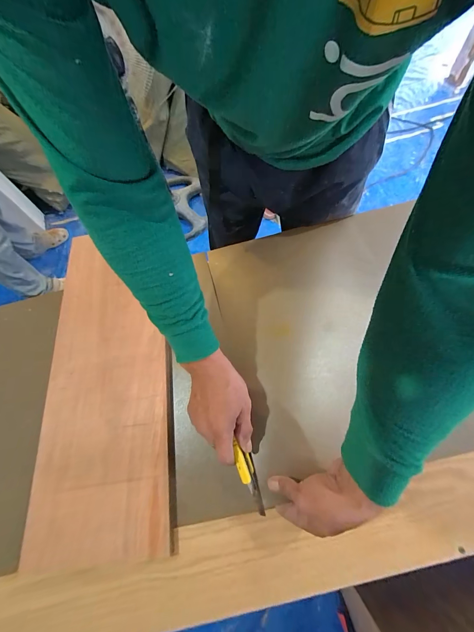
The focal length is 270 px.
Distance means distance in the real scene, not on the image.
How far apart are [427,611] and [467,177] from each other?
60.2 centimetres

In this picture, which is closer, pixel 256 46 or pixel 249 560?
pixel 256 46

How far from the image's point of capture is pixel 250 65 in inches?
8.83

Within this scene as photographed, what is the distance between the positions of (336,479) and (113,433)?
37.1 centimetres

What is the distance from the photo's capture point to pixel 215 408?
1.187 feet

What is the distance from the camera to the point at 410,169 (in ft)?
4.951

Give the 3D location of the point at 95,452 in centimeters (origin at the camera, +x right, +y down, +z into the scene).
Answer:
(-24.6, 23.7, 46.4)

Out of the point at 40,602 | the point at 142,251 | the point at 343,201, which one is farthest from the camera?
the point at 343,201

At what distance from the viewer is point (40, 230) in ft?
5.226

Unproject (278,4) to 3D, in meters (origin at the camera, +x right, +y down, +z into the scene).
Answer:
(0.027, -0.206, 0.176)

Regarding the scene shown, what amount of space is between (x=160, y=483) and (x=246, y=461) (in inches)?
5.98

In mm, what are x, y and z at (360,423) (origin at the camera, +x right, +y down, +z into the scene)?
(134, 117, 289)

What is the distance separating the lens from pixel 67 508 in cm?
43.1

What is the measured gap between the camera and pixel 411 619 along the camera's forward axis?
39.8 cm

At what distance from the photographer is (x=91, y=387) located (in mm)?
508

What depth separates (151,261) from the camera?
1.053 ft

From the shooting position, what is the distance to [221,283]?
2.046 feet

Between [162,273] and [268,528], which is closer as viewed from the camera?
[162,273]

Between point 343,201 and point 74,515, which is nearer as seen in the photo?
point 74,515

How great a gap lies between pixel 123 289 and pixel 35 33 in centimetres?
43.1

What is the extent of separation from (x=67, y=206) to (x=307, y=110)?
1863mm

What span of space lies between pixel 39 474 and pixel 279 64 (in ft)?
2.105

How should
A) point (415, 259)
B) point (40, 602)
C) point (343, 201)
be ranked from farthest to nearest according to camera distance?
point (343, 201)
point (40, 602)
point (415, 259)
